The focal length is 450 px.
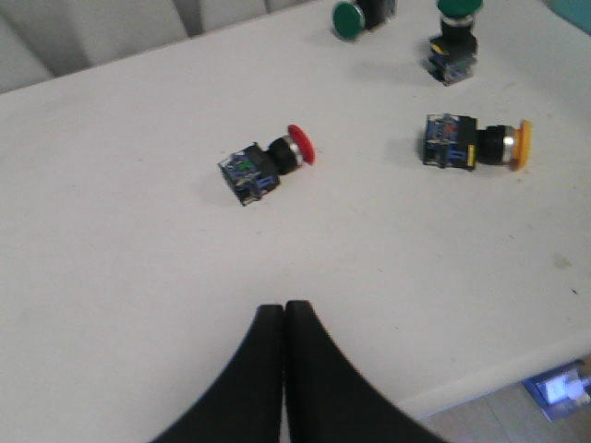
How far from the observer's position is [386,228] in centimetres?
33.3

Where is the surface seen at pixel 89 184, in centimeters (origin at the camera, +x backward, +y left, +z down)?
(-39.8, 18.1, -1.5)

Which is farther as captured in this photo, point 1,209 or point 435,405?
point 1,209

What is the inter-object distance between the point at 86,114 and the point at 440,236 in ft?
1.18

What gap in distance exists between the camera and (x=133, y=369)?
29.3 cm

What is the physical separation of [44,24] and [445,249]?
0.49m

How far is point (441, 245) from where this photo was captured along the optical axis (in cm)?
31.9

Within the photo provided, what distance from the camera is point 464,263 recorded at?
1.013 feet

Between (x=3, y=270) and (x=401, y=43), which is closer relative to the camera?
(x=3, y=270)

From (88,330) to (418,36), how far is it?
406 mm

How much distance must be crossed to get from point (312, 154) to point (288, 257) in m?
0.09

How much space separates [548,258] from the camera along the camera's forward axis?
0.30 m

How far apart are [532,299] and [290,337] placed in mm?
247

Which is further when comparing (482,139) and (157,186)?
(157,186)

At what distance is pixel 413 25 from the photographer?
0.48 metres

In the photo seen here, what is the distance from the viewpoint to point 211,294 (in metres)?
0.32

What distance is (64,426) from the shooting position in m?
0.28

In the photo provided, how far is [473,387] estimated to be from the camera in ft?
0.87

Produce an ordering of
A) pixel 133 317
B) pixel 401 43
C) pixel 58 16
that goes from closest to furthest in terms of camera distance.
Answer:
pixel 133 317, pixel 401 43, pixel 58 16

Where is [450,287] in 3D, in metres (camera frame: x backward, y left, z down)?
(-0.300, -0.102, 0.057)

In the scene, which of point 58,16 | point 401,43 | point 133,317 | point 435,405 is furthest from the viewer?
point 58,16

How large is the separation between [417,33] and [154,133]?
28.6 centimetres

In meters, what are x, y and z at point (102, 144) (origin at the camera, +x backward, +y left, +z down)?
(-0.428, 0.182, -0.053)
